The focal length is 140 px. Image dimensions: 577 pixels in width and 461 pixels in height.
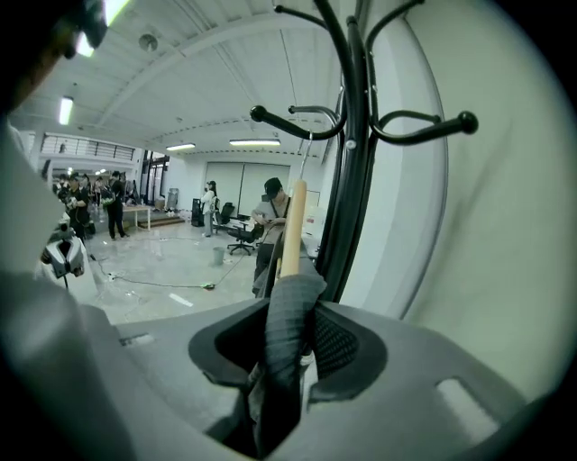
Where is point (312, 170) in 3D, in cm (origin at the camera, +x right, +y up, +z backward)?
(71.6, 183.1, -396.2)

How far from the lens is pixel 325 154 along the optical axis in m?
3.373

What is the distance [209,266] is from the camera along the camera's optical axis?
2201 mm

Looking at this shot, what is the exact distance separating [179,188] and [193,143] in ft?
7.828

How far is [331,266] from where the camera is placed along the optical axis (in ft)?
0.519

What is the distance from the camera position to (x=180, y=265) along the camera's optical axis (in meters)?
2.000

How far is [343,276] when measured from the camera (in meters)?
0.163

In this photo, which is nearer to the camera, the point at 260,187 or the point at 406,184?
the point at 406,184

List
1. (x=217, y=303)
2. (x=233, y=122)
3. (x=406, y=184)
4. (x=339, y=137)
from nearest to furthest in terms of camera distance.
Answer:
1. (x=339, y=137)
2. (x=406, y=184)
3. (x=217, y=303)
4. (x=233, y=122)

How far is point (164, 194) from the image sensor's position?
4455 millimetres

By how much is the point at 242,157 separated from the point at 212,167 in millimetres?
1238

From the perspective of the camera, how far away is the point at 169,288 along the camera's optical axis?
139.7cm

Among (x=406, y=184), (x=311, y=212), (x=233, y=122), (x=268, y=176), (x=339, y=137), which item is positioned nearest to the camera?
(x=339, y=137)

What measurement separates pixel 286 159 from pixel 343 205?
457.7 cm

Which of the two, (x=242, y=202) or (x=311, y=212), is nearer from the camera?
(x=311, y=212)

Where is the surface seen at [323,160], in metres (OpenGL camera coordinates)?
(1.008, 2.053, -3.711)

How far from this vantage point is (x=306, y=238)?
1938mm

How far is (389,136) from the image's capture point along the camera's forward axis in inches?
4.20

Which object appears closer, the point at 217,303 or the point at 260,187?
the point at 217,303

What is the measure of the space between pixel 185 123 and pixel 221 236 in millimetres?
3280

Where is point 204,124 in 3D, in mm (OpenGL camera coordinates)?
(-2060, 2565, -2499)

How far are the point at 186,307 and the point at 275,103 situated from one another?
10.599 feet

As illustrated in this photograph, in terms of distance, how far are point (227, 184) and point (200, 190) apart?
3.726 feet
